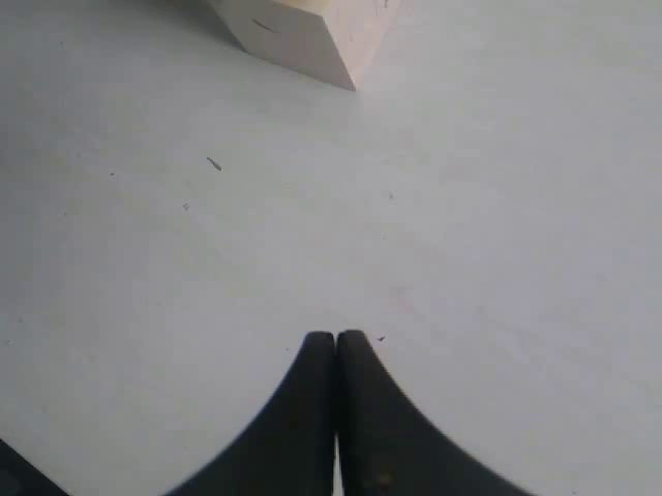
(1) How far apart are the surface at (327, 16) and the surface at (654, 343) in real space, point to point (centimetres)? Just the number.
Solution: 22.3
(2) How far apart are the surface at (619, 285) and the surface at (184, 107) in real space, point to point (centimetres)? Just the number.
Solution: 28.1
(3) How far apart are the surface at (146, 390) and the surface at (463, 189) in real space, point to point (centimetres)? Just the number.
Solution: 22.5
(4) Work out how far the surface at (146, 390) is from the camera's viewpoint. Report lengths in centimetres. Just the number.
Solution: 31.4
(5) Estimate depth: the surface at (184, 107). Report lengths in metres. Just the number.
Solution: 0.347
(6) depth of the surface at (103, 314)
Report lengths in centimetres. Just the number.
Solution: 33.3
